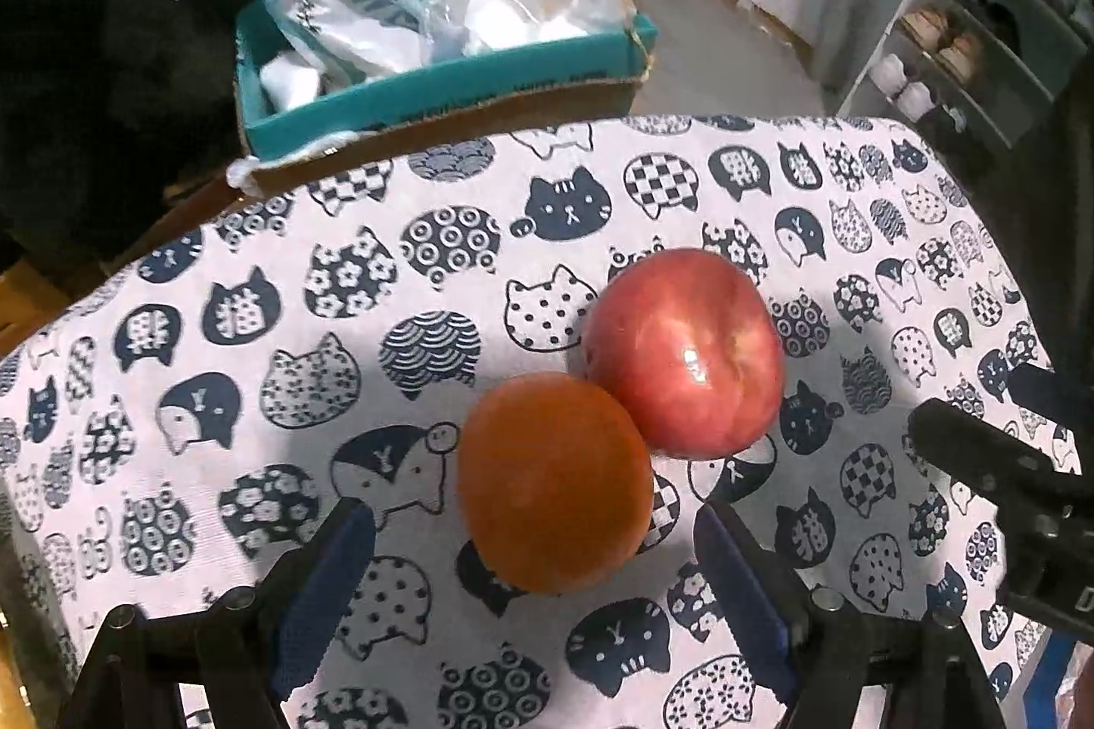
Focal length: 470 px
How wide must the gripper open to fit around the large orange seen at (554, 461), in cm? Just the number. 5.2
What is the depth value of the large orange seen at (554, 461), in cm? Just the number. 11.3
